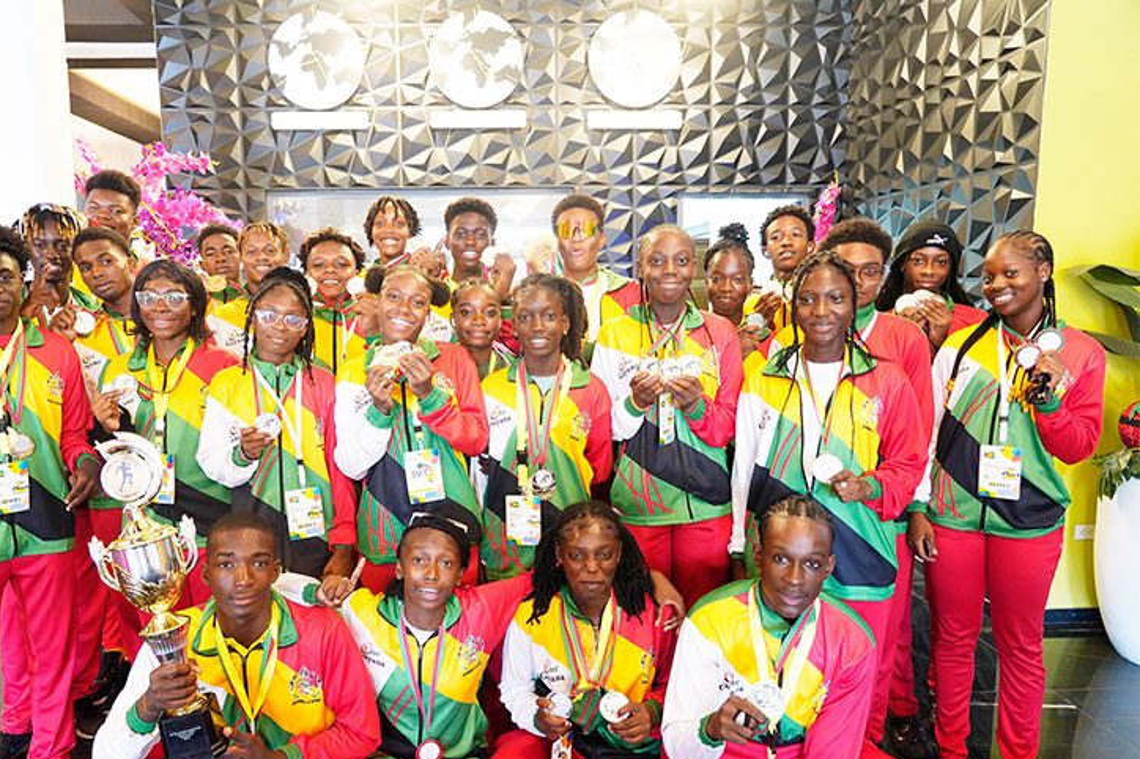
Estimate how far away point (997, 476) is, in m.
3.055
